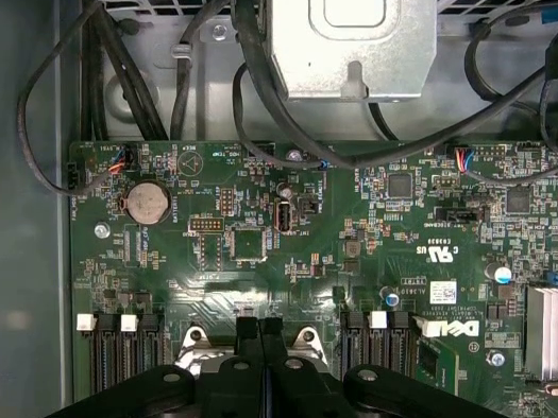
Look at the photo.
Question: Does the metal drive cage miss out on being the less distant of it and the round coin battery @ [150, 202] from the lens?
Answer: no

Question: If this image were displayed mirrored, would the round coin battery @ [150, 202] show up on the left or right half?
Answer: right

Question: If the metal drive cage were pushed directly away from the round coin battery @ [150, 202], would it move to the right or left in the image?
Answer: right

Question: If the round coin battery @ [150, 202] were put where the metal drive cage is and the metal drive cage where the round coin battery @ [150, 202] is, would the metal drive cage be moving away from the camera?
Answer: yes

